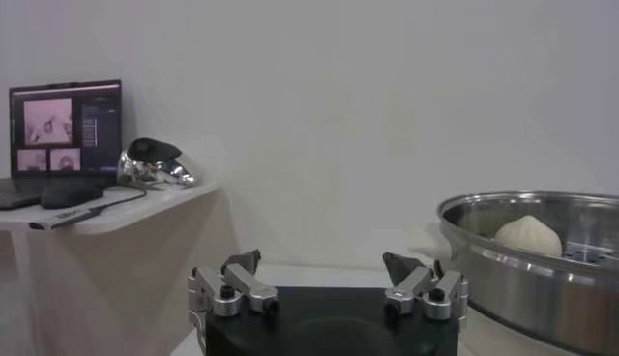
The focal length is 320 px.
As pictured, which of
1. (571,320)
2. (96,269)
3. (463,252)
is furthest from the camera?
(96,269)

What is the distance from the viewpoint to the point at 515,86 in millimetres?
615

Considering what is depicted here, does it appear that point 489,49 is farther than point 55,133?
No

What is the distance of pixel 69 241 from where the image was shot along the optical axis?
91.5 cm

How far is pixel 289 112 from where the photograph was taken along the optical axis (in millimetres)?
722

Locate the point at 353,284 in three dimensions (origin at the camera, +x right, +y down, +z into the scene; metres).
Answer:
(0.088, 0.219, 0.662)

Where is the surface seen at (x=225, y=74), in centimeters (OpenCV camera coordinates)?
(-20.0, -24.7, 74.3)

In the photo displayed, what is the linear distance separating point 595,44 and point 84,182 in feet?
3.520

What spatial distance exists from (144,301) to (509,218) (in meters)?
0.919

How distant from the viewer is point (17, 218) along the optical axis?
51.0 cm

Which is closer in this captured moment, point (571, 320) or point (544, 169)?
point (571, 320)

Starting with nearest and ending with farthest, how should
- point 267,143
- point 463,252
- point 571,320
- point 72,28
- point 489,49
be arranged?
point 571,320
point 463,252
point 489,49
point 267,143
point 72,28

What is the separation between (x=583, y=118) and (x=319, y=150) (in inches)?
20.19

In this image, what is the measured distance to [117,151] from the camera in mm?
800

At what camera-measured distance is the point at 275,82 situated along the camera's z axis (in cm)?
72.0

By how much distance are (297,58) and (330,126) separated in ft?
0.545

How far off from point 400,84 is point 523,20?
248mm

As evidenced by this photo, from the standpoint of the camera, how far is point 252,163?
0.758m

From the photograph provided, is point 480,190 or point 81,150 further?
point 81,150

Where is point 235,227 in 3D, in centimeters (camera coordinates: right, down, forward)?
(-18.9, 12.0, 79.4)

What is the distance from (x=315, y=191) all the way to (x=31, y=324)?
3.319 feet

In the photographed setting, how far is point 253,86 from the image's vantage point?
73.3 cm

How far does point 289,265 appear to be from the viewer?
0.773 m
